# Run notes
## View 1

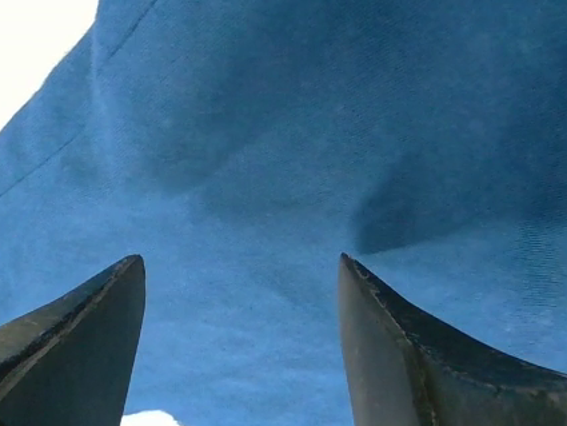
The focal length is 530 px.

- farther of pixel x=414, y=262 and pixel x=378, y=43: Pixel x=414, y=262.
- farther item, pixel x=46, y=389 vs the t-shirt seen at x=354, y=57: The t-shirt seen at x=354, y=57.
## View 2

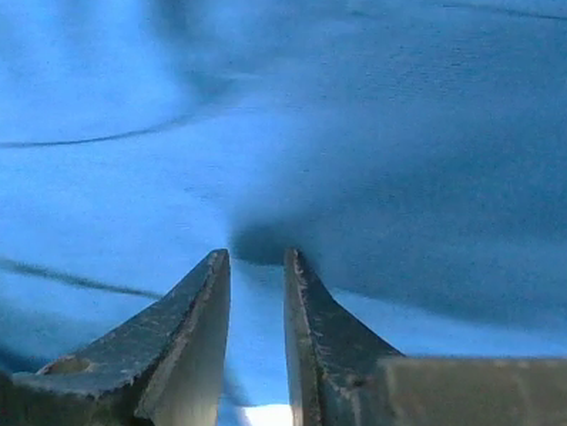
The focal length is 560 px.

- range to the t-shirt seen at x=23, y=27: 13.3cm.
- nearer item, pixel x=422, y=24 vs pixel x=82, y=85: Pixel x=422, y=24.
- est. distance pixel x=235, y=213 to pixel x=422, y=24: 6.6cm.
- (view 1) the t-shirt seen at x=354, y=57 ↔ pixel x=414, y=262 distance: 6.4cm.
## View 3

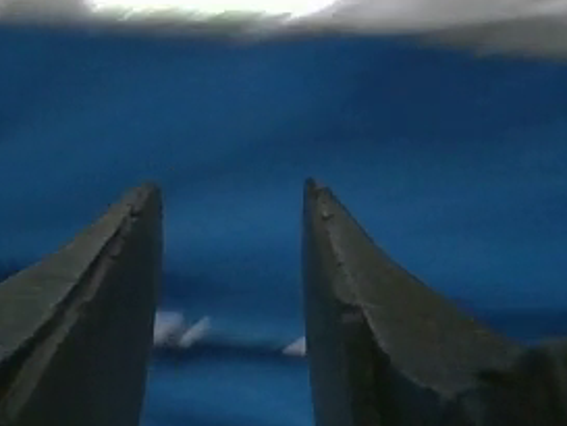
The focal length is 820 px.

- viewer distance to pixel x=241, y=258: 25.1cm.
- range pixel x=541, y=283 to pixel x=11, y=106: 15.6cm.
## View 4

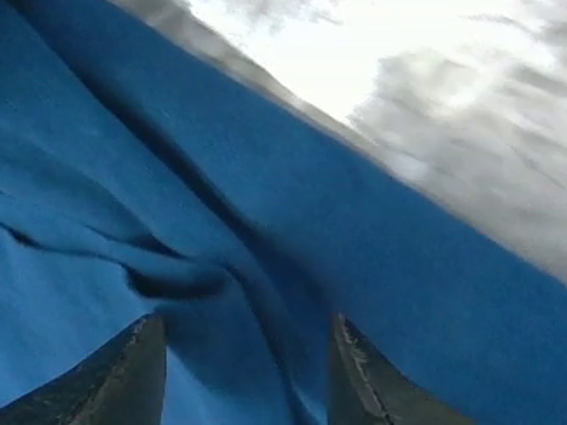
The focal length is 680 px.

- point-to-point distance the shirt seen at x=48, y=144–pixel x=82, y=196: 1.6cm.
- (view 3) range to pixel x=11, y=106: 22.5cm.
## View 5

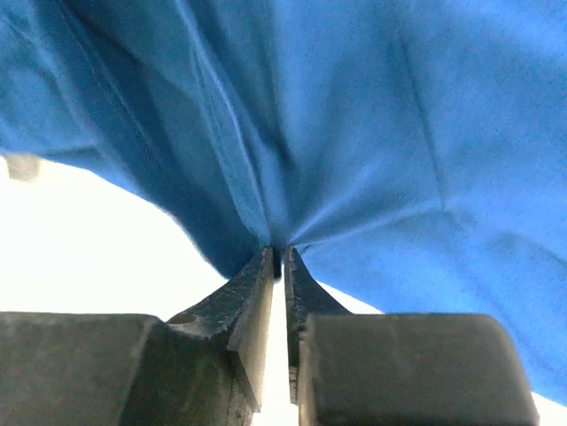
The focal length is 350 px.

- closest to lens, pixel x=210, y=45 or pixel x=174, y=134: Pixel x=210, y=45.
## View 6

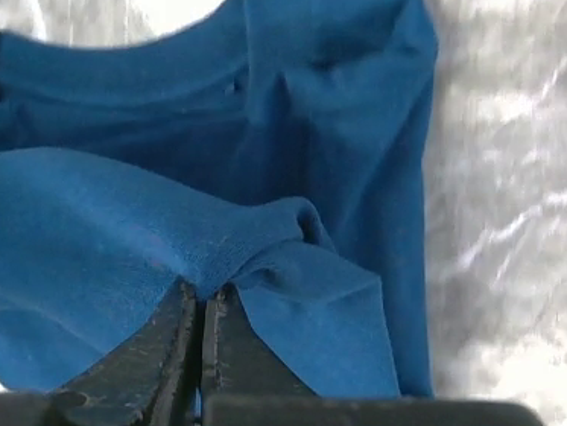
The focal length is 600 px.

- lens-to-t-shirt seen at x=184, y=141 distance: 23.8cm.
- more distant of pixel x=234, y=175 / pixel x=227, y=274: Pixel x=234, y=175.
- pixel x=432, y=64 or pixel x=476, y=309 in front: Pixel x=432, y=64.
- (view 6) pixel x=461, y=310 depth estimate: 23.6cm.
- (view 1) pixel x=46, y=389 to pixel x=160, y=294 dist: 11.4cm.
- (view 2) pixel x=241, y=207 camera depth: 14.4cm.
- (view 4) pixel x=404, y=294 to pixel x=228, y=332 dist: 4.3cm.
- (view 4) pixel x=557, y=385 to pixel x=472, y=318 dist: 2.4cm.
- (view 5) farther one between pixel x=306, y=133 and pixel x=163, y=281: Pixel x=163, y=281.
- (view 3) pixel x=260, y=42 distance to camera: 20.7cm.
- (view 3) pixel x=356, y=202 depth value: 23.1cm.
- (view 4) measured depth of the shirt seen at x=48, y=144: 16.0cm.
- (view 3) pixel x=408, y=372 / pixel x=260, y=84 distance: 15.2cm.
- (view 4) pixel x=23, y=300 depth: 18.8cm.
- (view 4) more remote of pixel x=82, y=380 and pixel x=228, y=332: Pixel x=228, y=332.
